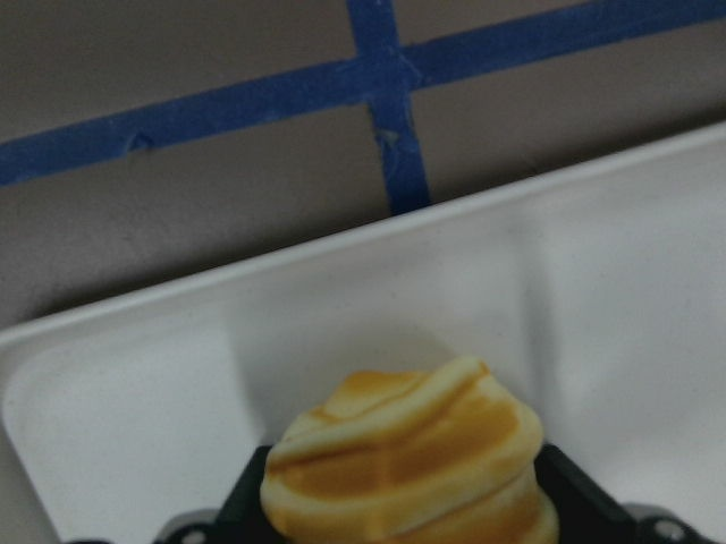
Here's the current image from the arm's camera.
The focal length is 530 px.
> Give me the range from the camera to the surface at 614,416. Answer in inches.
It's about 5.4 in away.
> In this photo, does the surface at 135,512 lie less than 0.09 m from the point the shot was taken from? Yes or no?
no
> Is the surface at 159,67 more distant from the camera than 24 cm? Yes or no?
no
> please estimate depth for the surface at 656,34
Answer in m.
Maybe 0.117 m.
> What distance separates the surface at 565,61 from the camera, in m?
Somewhere near 0.119 m.
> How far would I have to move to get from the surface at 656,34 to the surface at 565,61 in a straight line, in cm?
It's about 2.1 cm.
